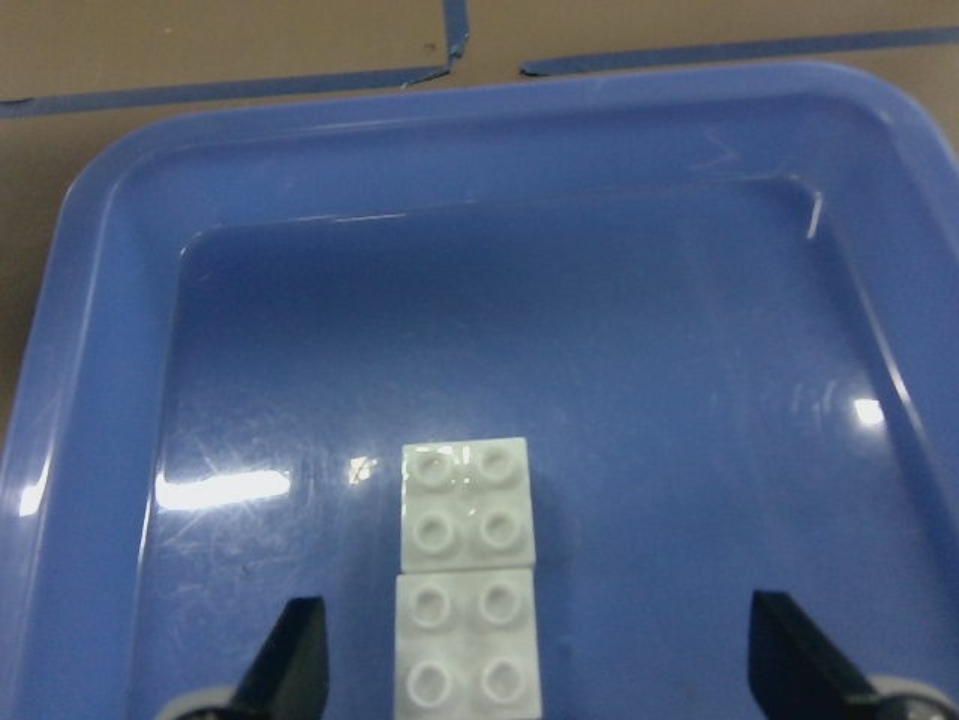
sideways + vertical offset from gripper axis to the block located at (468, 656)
left 0.6 inches, down 0.3 inches
